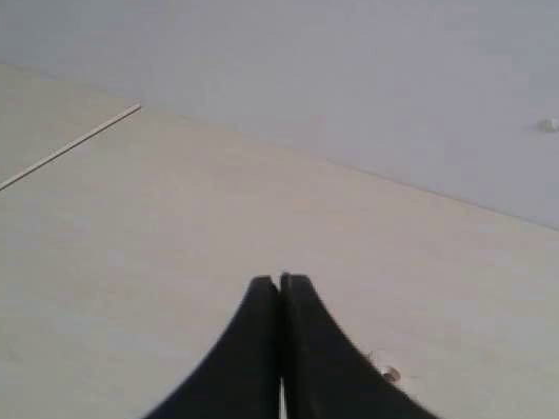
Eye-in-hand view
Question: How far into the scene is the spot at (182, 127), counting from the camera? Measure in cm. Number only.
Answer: 65.8

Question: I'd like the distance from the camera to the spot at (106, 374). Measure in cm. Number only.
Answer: 33.1

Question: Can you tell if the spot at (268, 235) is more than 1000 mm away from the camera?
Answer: no

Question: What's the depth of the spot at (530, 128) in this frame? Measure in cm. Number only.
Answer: 60.1

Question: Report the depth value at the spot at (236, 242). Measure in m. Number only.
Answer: 0.472

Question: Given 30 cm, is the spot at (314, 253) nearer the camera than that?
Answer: no

